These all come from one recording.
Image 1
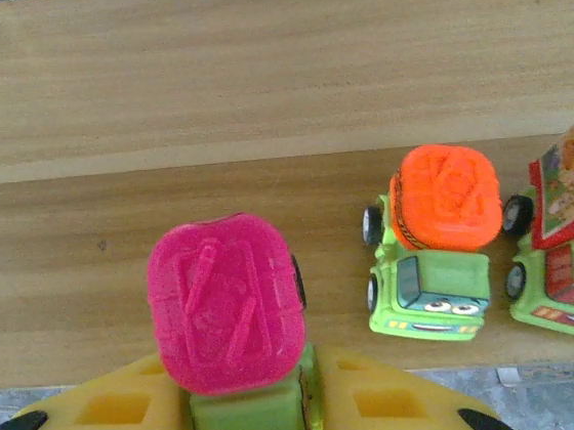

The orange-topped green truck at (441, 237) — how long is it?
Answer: 0.054 m
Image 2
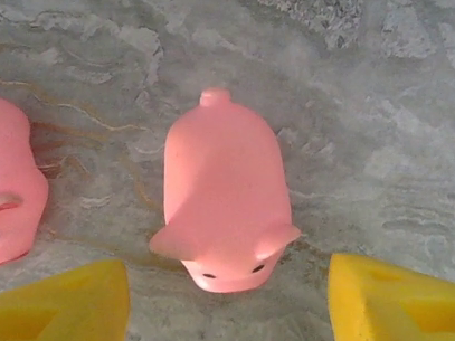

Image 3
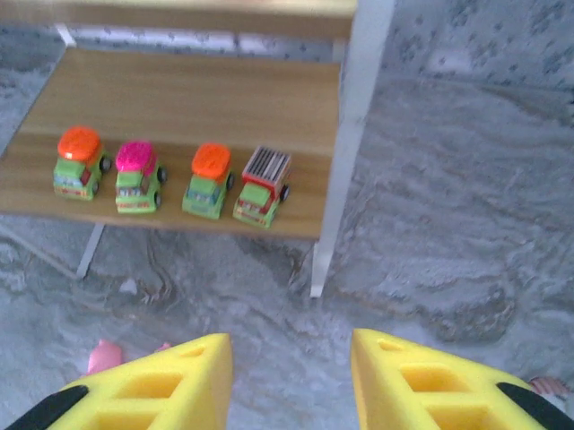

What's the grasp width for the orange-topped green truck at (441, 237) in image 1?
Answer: 0.036 m
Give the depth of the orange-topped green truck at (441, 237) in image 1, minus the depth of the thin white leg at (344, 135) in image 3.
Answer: -0.062 m
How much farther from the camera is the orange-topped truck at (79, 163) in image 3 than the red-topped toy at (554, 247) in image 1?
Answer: 0.156 m
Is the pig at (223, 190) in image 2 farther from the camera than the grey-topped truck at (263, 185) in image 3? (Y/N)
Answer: N
